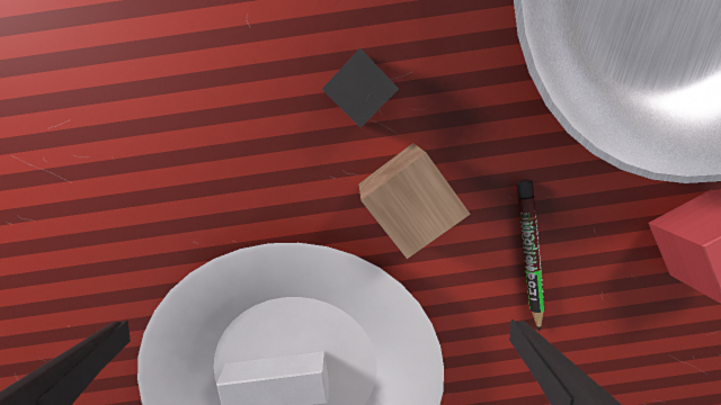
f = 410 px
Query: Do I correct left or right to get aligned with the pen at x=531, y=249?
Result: right
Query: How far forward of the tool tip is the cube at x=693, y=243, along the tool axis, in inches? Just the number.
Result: 3.0
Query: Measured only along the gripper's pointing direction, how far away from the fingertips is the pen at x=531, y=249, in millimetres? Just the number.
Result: 98
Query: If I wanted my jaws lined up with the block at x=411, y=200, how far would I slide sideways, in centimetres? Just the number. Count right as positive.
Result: 3.4
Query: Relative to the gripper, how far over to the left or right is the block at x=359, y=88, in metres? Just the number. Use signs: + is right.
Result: 0.012
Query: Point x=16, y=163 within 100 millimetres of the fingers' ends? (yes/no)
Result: No
